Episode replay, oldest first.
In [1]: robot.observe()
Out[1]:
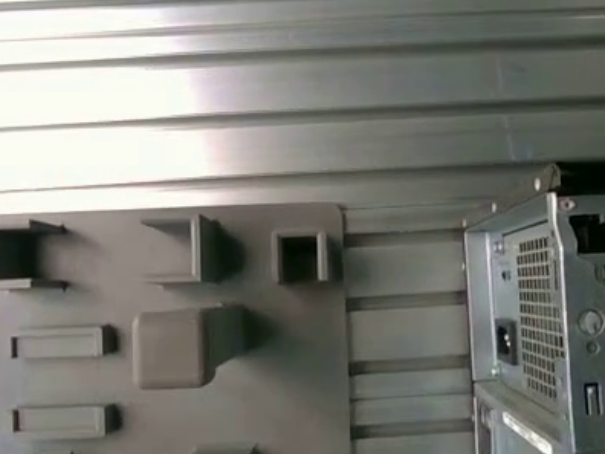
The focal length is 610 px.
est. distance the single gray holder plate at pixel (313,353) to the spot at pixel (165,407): 9.5cm.
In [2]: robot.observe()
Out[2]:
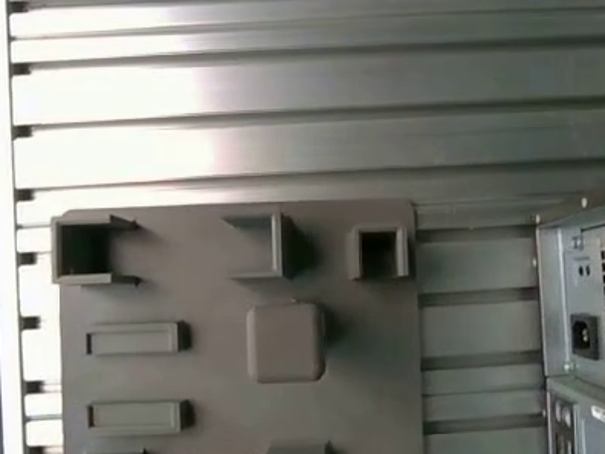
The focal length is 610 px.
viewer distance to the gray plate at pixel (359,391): 36.1cm.
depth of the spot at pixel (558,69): 38.0cm.
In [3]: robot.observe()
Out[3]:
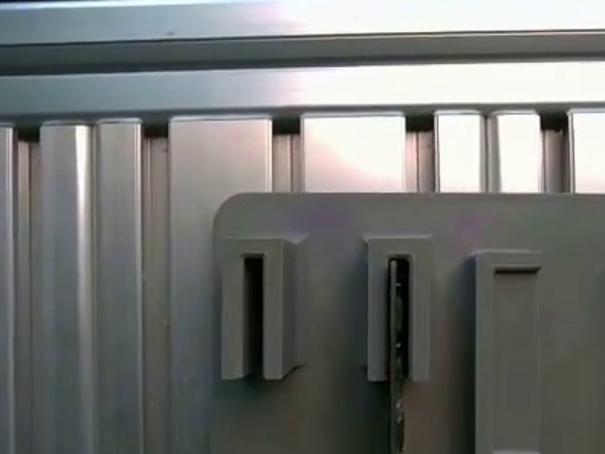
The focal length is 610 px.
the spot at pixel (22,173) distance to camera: 19.3cm.
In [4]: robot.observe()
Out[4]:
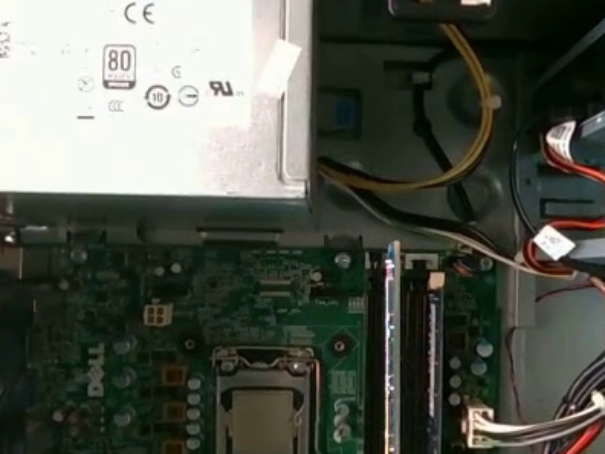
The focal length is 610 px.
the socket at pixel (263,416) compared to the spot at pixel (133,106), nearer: The spot at pixel (133,106).
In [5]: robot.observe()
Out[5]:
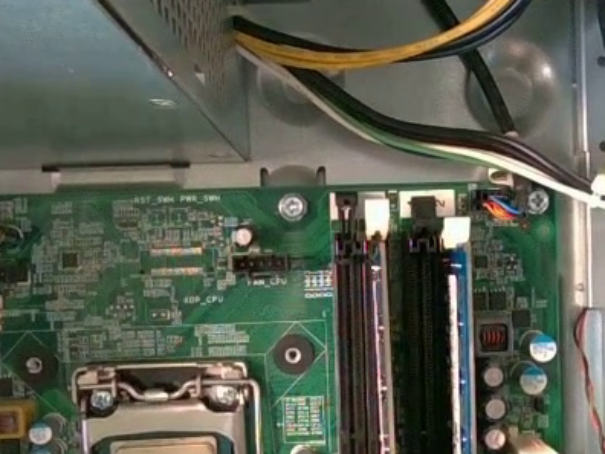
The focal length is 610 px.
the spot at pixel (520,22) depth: 19.0cm.
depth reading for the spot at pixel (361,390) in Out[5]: 16.9cm.
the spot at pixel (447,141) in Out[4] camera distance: 31.9cm.
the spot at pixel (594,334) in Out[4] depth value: 31.3cm.
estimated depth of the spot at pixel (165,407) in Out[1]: 36.8cm.
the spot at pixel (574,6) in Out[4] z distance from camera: 24.9cm.
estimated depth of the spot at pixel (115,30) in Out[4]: 17.2cm.
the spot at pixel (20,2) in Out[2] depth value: 41.1cm.
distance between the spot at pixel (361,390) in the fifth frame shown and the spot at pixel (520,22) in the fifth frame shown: 12.4cm.
